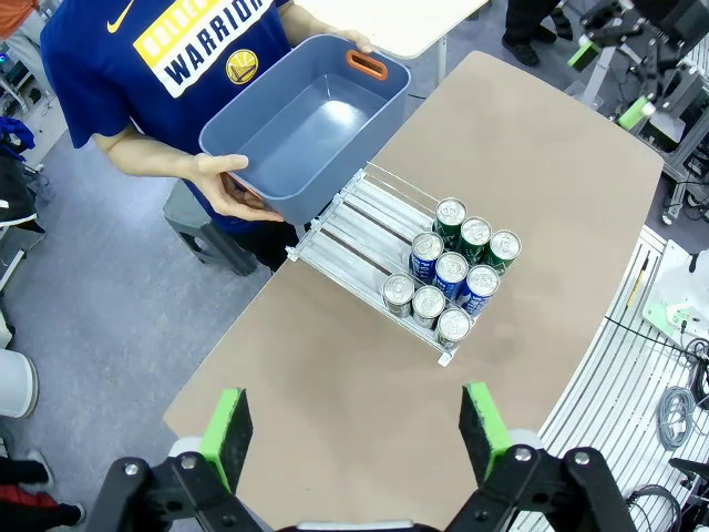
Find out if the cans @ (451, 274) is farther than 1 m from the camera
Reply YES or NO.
NO
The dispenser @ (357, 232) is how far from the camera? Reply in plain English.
In this image, the depth of the dispenser @ (357, 232) is roughly 0.803 m.
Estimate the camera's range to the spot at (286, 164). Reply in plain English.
The camera is separated from the spot at (286, 164) by 0.602 m.
